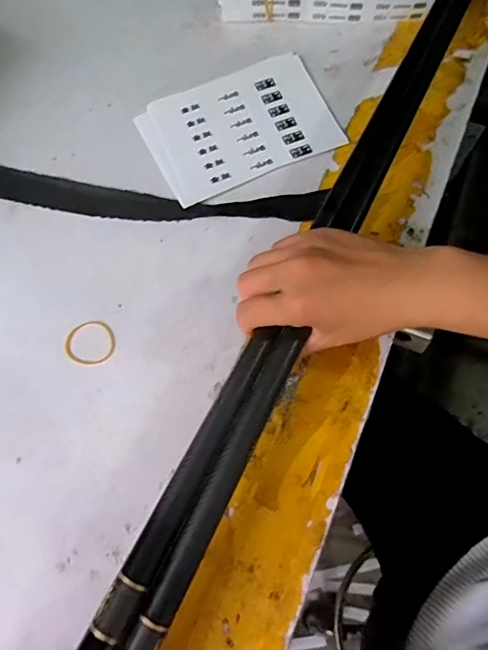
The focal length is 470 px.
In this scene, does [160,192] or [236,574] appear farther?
[160,192]

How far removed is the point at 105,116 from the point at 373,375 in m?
0.37

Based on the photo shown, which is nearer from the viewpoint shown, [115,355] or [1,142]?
[115,355]

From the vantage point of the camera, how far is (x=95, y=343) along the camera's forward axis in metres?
0.39

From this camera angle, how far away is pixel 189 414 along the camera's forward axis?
360mm

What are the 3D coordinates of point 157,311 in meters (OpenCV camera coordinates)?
(-0.073, -0.011, 0.396)

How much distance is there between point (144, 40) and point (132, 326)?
337mm

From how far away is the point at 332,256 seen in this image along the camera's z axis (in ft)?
0.97

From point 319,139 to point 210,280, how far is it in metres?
0.18

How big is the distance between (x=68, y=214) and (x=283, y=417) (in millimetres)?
268

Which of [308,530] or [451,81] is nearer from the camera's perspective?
[308,530]

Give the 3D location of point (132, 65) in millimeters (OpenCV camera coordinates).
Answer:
(-119, -277, 500)

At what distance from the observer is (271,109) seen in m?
0.47

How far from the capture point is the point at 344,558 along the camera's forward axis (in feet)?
2.96

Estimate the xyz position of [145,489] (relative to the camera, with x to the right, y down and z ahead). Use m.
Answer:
(-0.072, 0.120, 0.343)

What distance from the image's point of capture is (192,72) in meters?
0.49

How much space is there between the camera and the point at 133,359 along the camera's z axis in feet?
1.25

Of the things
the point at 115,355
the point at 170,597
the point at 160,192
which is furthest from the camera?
the point at 160,192

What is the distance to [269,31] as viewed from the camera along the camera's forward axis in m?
0.51

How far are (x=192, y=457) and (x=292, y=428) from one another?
0.09 metres

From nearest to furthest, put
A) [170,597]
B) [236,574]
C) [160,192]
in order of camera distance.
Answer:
[170,597] → [236,574] → [160,192]

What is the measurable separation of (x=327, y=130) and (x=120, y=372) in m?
0.30

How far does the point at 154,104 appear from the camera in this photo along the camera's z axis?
1.570 ft
